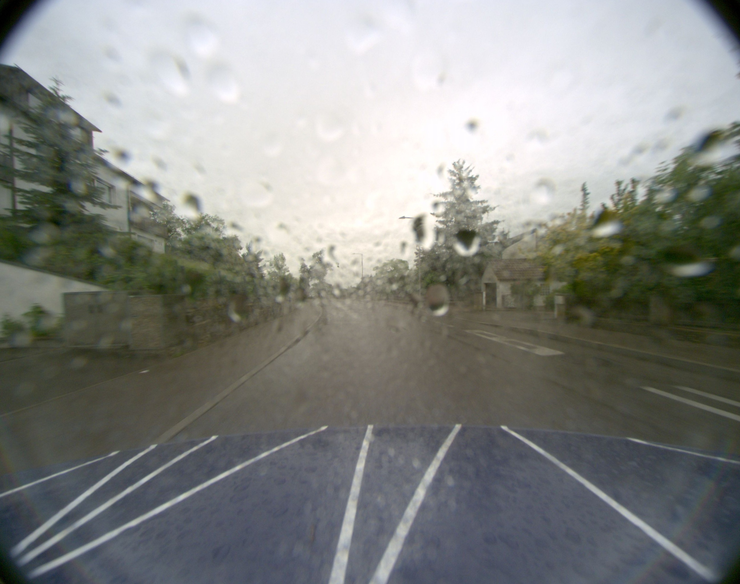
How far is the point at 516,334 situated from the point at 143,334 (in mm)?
10549

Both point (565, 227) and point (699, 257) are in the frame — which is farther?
point (565, 227)

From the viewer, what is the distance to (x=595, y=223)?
10.1 meters

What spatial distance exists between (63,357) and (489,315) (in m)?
16.6

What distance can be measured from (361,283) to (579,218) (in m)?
48.6

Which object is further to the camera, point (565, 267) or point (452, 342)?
point (565, 267)

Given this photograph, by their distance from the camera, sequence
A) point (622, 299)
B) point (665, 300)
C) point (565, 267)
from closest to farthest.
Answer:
point (665, 300) → point (622, 299) → point (565, 267)

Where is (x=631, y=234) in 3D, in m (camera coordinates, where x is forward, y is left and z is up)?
(8.10, -8.10, 1.87)

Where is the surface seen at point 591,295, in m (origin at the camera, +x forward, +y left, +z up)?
(9.44, -7.98, -0.02)

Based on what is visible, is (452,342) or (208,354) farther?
(452,342)

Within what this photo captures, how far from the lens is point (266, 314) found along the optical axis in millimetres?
14091

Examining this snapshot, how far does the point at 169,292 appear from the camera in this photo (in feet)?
24.8

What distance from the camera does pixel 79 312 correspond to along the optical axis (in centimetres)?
580

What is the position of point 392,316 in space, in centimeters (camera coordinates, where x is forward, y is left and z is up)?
(1730, -138, -145)

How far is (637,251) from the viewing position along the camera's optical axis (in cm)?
885

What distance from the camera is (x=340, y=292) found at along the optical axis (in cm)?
6135

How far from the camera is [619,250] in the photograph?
827 cm

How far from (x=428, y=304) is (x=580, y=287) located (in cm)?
1529

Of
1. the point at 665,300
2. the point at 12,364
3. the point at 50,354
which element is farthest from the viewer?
the point at 665,300

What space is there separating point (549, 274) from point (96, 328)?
44.5ft

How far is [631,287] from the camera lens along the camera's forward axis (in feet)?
26.4

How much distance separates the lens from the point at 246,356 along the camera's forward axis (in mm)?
6924

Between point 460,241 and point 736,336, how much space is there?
21.4m
